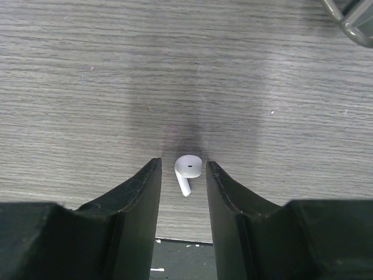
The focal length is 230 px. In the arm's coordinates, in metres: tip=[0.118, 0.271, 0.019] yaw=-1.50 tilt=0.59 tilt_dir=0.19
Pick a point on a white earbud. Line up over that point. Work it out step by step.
White earbud: at (187, 169)
Spot straight below the gripper: (182, 167)
Gap right in the image ~ 0.003 m
Gap up in the image ~ 0.001 m
Image right, in the arm's axes = (cos(yaw), sin(yaw)) = (cos(-1.50), sin(-1.50)) = (0.071, -0.997)
Image up, in the arm's axes = (-sin(yaw), cos(yaw)) = (0.997, 0.071)
Move = gap right * image right + gap up * image up = 0.003 * (0.071, -0.997) + 0.001 * (0.997, 0.071) = (0.001, -0.003) m
Goal = tip + move = (0.118, 0.271) + (0.001, -0.003) = (0.119, 0.268) m
Length of the move = sqrt(0.001**2 + (-0.003)**2) = 0.003 m
Lined up before moving (within 0.02 m)? 0.003 < 0.02, so yes
